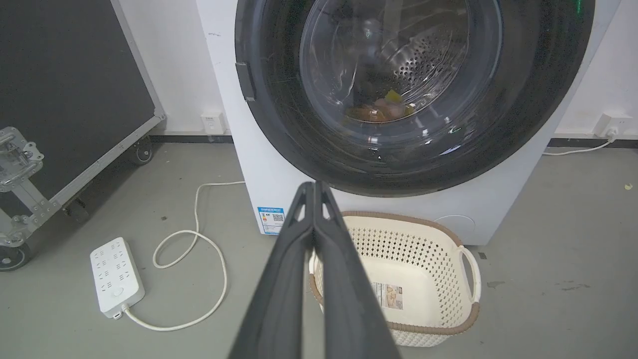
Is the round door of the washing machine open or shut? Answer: The round door of the washing machine is shut.
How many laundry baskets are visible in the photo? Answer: One basket
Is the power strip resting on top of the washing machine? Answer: No, the power strip is lying on the floor.
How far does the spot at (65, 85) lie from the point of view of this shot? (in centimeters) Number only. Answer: 70.2
